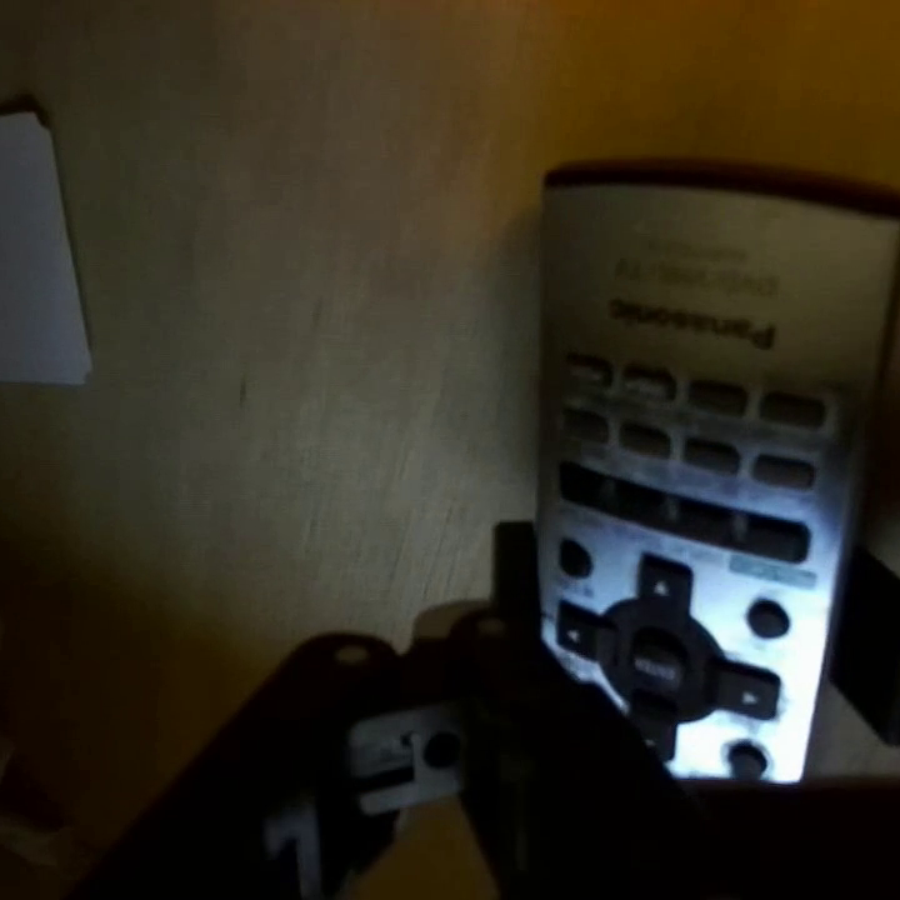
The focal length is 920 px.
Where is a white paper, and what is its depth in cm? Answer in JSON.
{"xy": [5, 250], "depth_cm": 21.0}
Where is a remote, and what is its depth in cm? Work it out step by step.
Pixel: (699, 350)
Opposite edges: (539, 445), (860, 499)
Size in pixels = sqrt((860 - 539)**2 + (499 - 445)**2) = 326 px
Real size ~ 4.7 cm
Distance = focal length * real size / size in pixels = 920 * 4.7 / 326 = 13.3 cm
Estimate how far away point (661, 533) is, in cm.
13.4
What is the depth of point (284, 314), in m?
0.187
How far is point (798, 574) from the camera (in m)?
0.127
